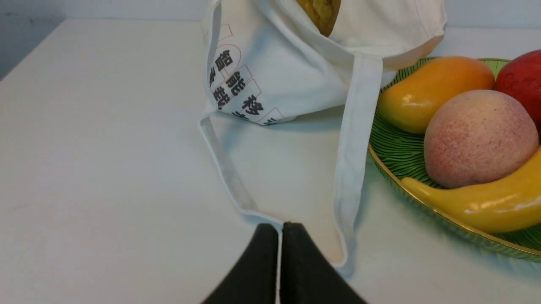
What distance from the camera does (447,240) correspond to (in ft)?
0.92

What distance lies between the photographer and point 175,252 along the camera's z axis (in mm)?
266

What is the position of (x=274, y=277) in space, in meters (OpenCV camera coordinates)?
(0.001, 0.029, 0.091)

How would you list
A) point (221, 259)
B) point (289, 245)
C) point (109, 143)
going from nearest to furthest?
point (289, 245), point (221, 259), point (109, 143)

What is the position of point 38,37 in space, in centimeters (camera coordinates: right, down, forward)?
(-34.8, -17.8, 57.1)

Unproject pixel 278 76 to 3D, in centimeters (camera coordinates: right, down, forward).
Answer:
(0.6, -7.1, 33.5)

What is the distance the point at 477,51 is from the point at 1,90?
1.838 feet

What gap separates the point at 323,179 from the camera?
1.052 ft

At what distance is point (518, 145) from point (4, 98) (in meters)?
0.47

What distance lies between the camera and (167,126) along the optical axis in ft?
1.21

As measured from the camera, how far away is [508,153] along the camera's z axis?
0.859ft

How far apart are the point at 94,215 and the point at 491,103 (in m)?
0.30

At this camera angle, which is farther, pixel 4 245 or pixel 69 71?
pixel 69 71

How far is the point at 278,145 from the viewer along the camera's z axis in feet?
1.15

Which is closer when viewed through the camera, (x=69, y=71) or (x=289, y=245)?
(x=289, y=245)

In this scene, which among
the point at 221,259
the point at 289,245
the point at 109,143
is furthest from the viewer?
the point at 109,143

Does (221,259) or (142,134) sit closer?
(221,259)

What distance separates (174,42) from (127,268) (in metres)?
0.33

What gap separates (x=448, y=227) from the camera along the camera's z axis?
0.26 meters

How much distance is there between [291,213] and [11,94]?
0.32 metres

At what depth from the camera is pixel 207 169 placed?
1.071ft

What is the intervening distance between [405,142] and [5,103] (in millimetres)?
394

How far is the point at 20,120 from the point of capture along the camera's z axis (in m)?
0.37
